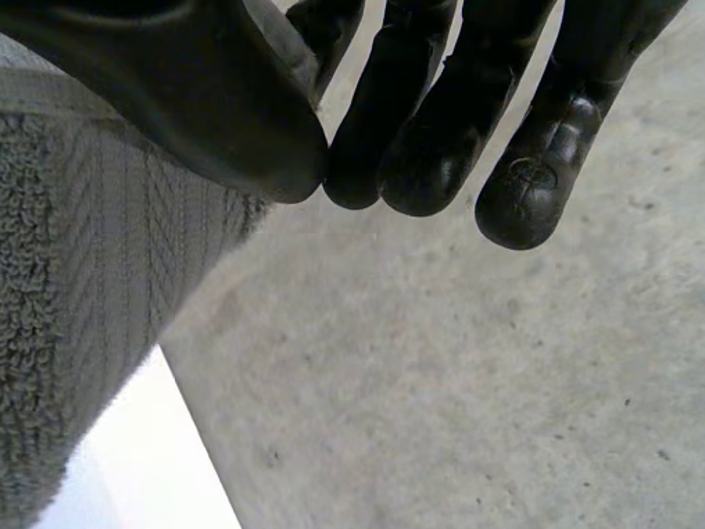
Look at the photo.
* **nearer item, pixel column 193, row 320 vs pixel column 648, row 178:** pixel column 648, row 178
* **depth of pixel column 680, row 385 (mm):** 541
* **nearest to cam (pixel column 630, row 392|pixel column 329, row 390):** pixel column 630, row 392
